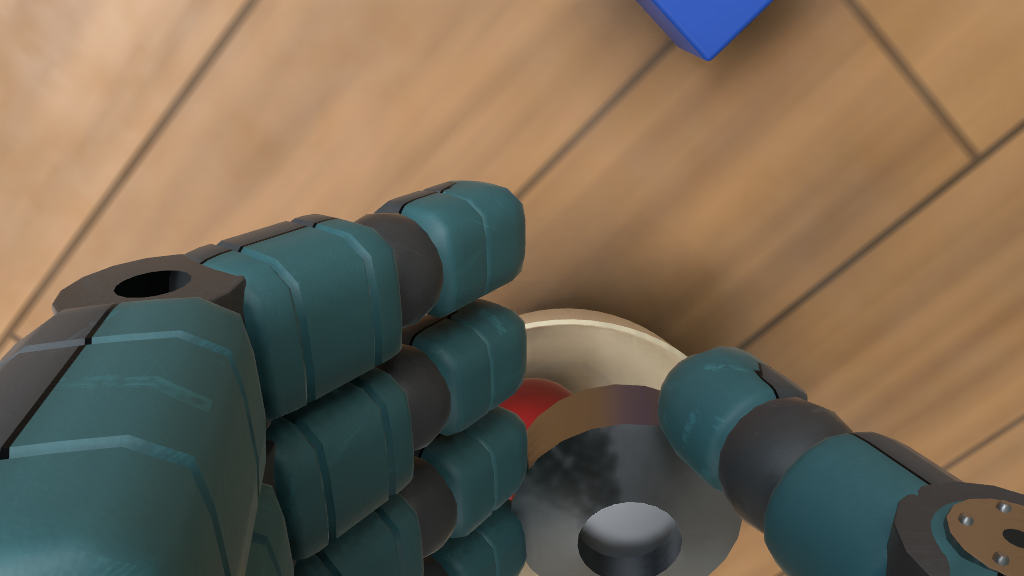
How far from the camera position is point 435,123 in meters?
0.30

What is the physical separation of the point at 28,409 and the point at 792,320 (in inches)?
12.48

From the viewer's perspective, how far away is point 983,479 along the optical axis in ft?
1.19

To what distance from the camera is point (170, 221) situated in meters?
0.32

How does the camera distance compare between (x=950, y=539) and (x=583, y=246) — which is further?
(x=583, y=246)

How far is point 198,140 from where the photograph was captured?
0.30m

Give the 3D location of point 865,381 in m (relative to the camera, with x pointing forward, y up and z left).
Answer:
(0.340, -0.045, -0.172)

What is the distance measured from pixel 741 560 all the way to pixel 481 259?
324mm

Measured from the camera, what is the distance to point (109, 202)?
316 mm

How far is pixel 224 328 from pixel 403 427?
0.05 m

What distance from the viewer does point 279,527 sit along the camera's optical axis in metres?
0.10

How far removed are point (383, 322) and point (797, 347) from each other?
26.8cm

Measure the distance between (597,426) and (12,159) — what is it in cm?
29.3

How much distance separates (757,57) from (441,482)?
0.720ft

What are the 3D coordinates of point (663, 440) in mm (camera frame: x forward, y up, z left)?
(169, -37, -37)

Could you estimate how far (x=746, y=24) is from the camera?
0.751 ft

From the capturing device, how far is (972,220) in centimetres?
30.6

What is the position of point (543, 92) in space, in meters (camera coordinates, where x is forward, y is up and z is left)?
(0.290, 0.081, -0.013)

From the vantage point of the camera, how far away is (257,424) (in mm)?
91

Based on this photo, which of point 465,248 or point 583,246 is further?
point 583,246

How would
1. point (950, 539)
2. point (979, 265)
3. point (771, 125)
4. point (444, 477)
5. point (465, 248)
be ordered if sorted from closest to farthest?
point (950, 539) → point (465, 248) → point (444, 477) → point (771, 125) → point (979, 265)

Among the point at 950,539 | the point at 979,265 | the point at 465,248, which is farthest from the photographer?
the point at 979,265

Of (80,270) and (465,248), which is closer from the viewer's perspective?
(465,248)
